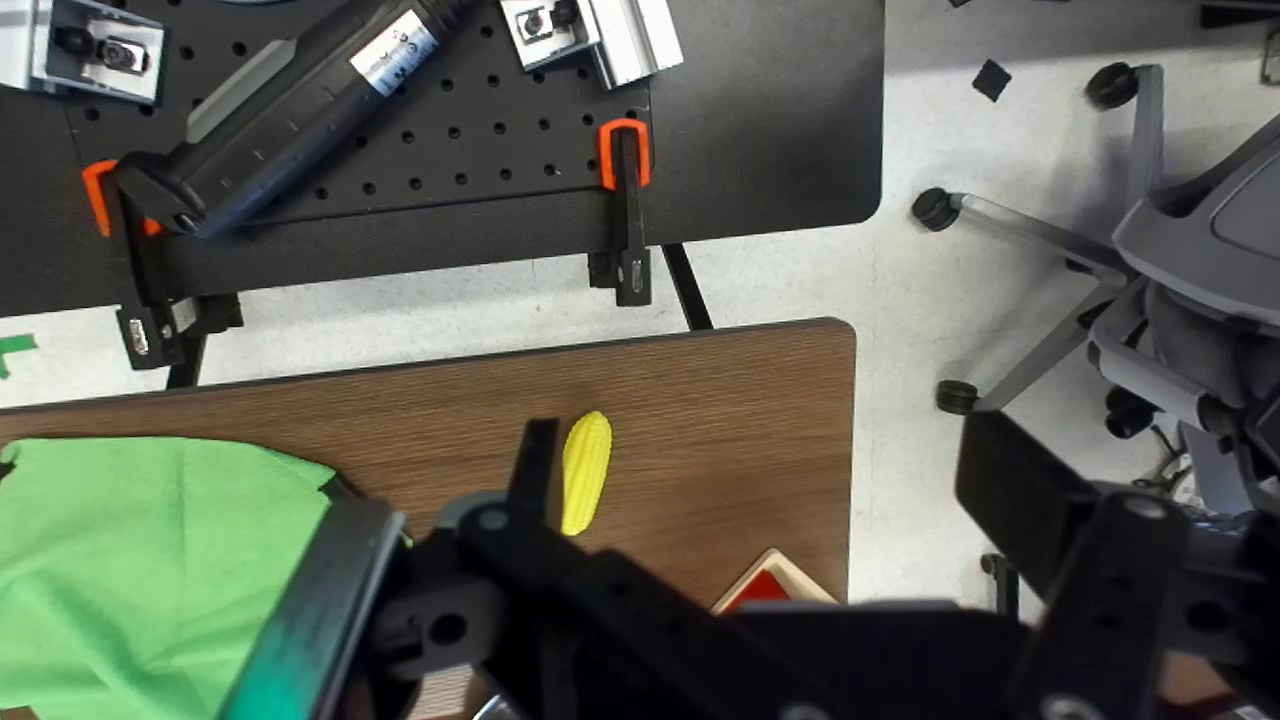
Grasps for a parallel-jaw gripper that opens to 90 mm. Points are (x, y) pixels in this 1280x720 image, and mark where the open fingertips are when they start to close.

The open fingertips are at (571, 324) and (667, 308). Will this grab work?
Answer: No

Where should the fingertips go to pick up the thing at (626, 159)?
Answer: [[596, 215], [653, 208]]

